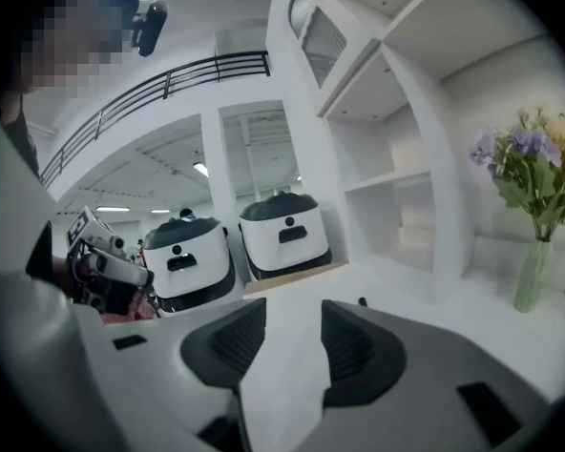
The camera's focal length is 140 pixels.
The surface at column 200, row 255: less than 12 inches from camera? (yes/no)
No.
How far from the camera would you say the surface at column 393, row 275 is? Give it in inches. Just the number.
11.9
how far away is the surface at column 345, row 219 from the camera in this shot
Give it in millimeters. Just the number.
417
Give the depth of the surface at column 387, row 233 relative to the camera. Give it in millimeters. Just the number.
437
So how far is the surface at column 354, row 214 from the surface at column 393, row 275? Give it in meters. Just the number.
0.209
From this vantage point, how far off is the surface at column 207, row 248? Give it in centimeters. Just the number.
78.8
